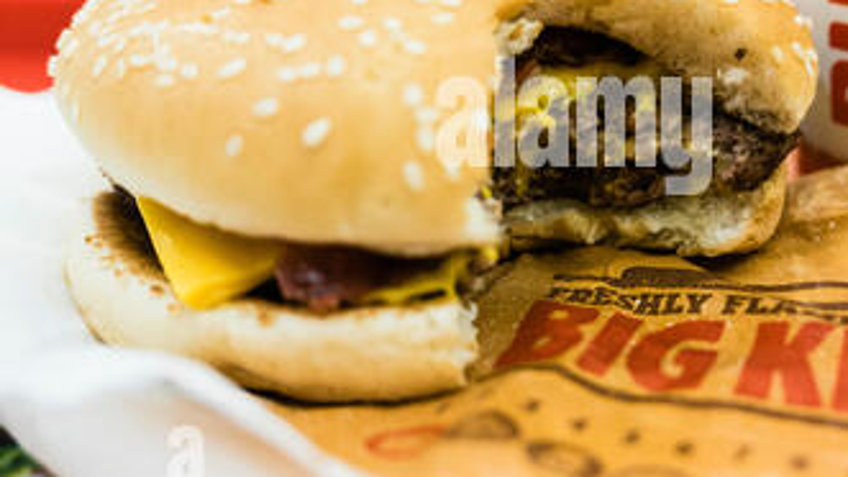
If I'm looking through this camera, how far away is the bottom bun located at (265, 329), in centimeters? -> About 22 cm
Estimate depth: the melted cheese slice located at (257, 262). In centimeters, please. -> About 22 cm
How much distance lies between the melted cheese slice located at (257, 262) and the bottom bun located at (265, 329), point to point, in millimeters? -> About 11 mm
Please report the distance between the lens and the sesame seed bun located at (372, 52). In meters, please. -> About 0.22 m
